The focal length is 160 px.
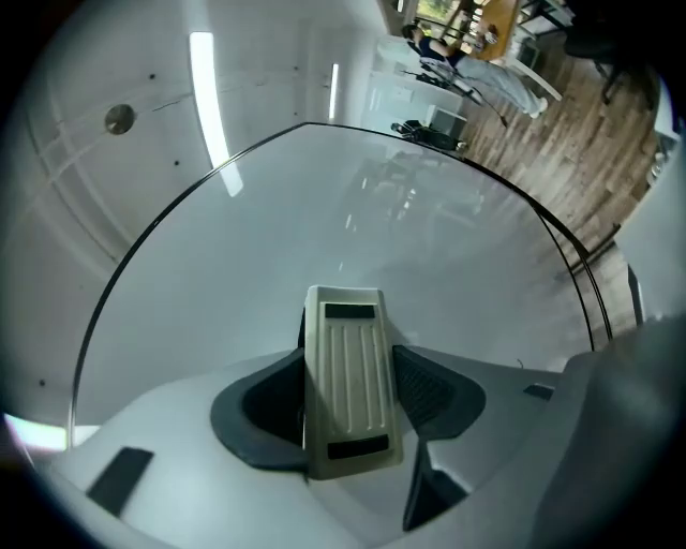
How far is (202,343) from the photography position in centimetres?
11.2

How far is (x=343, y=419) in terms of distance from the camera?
6.3cm
